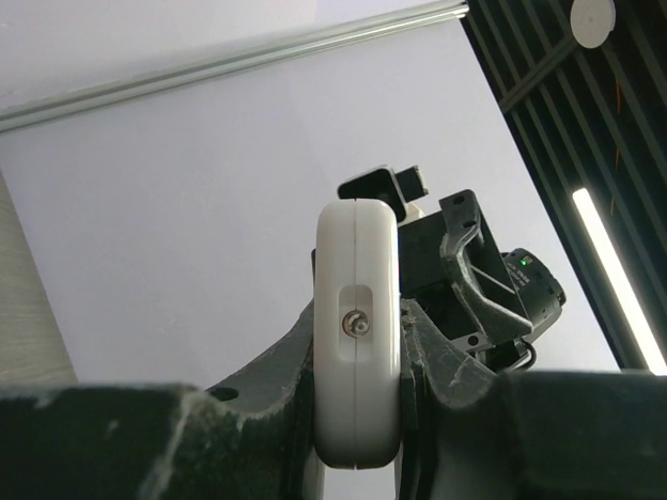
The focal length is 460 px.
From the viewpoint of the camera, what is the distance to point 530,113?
259.0cm

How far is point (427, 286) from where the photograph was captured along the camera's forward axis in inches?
10.82

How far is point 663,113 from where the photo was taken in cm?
191.2

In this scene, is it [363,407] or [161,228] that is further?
[161,228]

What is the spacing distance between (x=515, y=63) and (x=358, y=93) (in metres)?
2.073

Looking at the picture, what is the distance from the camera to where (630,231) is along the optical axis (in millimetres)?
2193

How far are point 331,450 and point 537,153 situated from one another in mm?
2941

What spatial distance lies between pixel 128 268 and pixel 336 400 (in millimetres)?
803

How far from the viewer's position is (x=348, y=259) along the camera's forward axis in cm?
9.2

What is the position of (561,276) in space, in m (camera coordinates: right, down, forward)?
(0.479, 0.055, 0.925)

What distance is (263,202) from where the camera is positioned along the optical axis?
86.9 centimetres

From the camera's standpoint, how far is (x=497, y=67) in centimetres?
274.3

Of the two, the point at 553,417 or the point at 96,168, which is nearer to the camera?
the point at 553,417

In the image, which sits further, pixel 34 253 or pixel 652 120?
pixel 652 120

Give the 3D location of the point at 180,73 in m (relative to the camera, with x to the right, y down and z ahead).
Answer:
(-0.279, -0.325, 0.872)

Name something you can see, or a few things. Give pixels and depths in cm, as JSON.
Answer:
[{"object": "remote control", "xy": [356, 313], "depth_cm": 9.0}]

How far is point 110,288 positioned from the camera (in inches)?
31.54

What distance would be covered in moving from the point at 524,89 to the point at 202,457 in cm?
288.1
